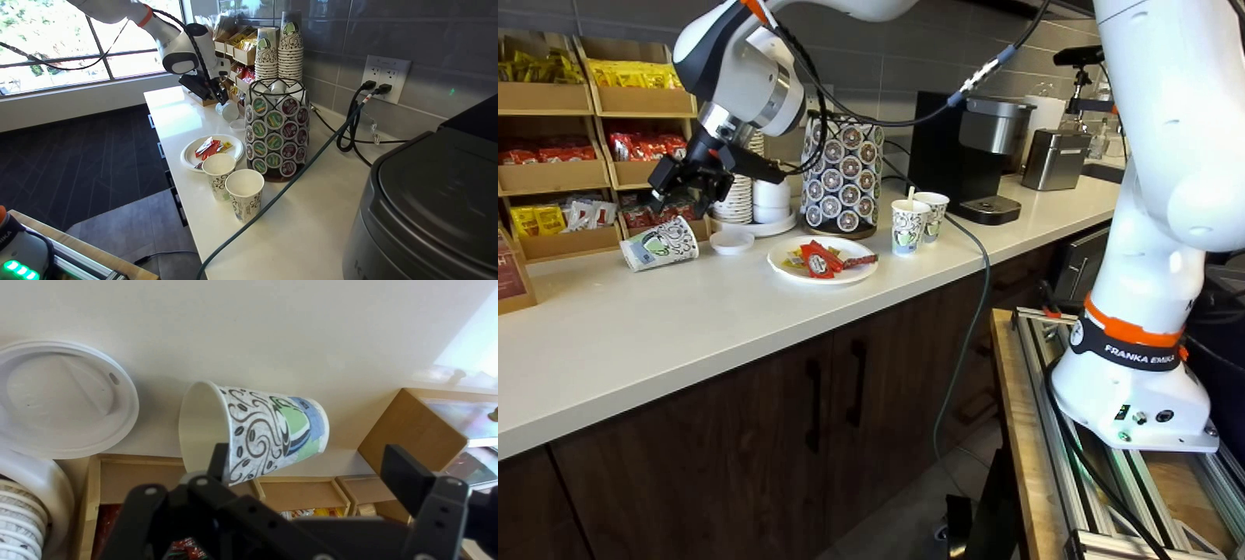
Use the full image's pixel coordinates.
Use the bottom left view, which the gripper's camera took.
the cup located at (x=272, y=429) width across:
7 cm
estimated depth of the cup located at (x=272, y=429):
21 cm
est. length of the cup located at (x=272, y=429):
13 cm
